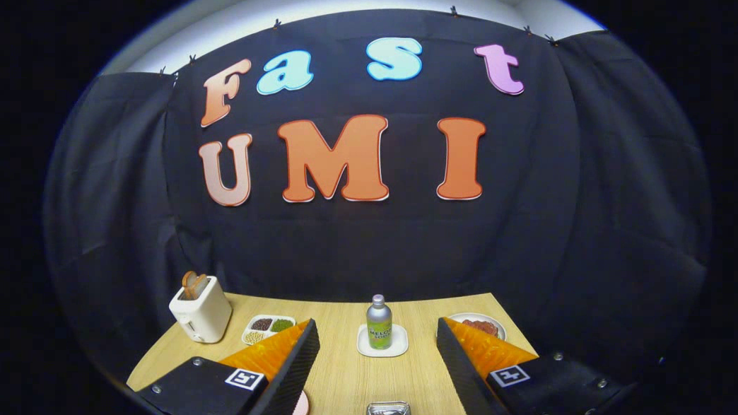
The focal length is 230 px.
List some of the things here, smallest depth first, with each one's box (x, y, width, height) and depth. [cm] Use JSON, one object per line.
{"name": "white toaster", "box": [169, 276, 63, 68], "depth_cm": 44.5}
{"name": "green silver bottle", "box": [367, 294, 25, 55], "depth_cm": 47.3}
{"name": "blue letter", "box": [257, 50, 56, 45], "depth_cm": 55.6}
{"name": "orange letter", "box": [201, 59, 50, 69], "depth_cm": 56.2}
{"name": "orange letter", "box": [436, 117, 50, 83], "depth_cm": 62.7}
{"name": "orange letter", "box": [279, 115, 110, 87], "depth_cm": 65.2}
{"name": "orange letter", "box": [199, 134, 53, 72], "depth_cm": 67.2}

